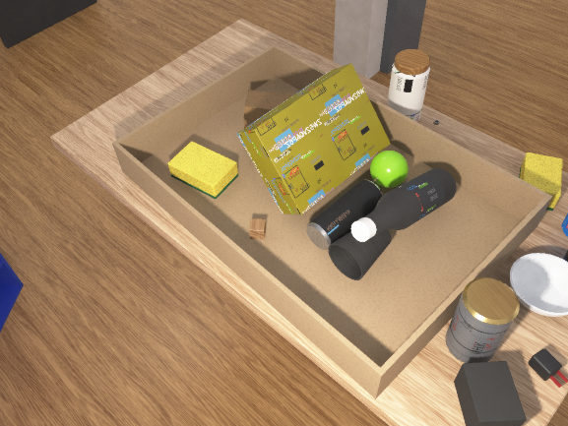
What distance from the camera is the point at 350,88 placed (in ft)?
3.09

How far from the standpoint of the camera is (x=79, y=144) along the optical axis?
1077mm

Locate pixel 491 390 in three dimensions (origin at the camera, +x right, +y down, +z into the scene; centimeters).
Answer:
(25.0, 21.4, 69.1)

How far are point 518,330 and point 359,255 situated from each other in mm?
242

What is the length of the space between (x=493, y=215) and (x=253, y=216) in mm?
394

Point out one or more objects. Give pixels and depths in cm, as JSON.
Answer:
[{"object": "sponge", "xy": [543, 174], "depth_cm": 93.4}, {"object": "box", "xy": [488, 399], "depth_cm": 68.3}, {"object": "jar", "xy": [409, 83], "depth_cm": 99.2}]

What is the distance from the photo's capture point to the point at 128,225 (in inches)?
73.45

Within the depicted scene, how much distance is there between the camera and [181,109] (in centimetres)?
103.6

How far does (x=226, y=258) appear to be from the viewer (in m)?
0.86

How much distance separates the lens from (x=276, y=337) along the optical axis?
62.62 inches

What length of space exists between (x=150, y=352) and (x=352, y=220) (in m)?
0.93

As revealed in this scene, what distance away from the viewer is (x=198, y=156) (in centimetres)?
98.9

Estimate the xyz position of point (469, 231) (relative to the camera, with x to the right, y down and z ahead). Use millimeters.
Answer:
(295, 30, 910)

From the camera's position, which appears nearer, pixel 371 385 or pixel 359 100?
pixel 371 385

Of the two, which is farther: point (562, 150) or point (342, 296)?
point (562, 150)

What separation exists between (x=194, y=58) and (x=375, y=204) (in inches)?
23.26

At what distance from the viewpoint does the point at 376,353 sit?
0.78 meters

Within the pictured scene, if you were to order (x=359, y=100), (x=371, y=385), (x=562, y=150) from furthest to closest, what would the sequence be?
(x=562, y=150) → (x=359, y=100) → (x=371, y=385)
